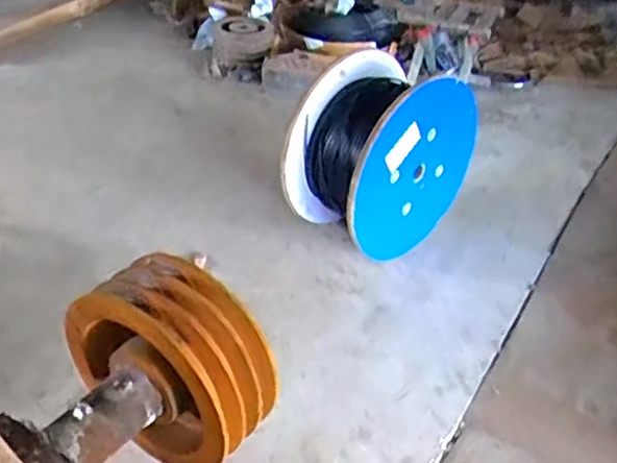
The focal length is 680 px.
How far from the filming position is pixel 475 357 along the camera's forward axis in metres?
1.30

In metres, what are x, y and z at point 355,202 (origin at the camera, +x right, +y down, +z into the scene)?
(0.095, -0.057, 1.355)

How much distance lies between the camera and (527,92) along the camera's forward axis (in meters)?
2.39

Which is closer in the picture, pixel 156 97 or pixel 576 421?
pixel 576 421

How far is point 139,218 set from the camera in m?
1.65

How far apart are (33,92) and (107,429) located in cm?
171.9

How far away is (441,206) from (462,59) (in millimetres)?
910

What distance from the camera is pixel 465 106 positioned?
1412mm

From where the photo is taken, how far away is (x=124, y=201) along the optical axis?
1.68m

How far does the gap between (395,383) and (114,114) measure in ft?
3.72

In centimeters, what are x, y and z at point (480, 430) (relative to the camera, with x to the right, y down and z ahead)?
(30.2, 34.7, 118.5)

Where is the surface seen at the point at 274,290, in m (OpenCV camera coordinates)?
(-0.072, 0.125, 1.452)

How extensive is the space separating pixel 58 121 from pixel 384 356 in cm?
115.8

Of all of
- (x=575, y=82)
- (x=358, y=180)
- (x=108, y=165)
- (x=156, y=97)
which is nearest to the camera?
(x=358, y=180)

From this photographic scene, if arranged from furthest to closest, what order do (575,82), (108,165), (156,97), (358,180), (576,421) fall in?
(575,82) → (156,97) → (108,165) → (358,180) → (576,421)

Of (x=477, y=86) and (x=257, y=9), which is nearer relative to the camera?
(x=477, y=86)

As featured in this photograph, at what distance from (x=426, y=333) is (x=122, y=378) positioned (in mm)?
805

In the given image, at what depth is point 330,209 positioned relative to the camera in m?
1.49

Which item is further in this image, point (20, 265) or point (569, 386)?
point (20, 265)

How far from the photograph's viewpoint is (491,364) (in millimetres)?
1288

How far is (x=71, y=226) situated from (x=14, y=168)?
0.26 m

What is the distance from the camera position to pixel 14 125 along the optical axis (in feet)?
6.26

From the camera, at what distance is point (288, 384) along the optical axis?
3.981 feet
